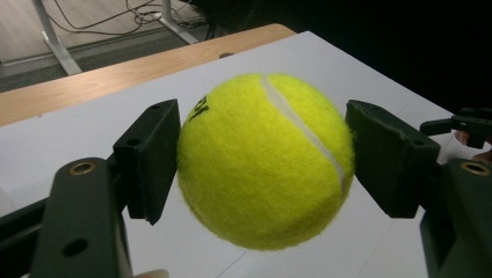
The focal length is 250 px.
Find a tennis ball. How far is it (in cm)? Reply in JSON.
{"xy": [266, 159], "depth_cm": 6.4}
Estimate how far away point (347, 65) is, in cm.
56.9
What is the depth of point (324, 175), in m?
0.067
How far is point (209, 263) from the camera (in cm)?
24.1
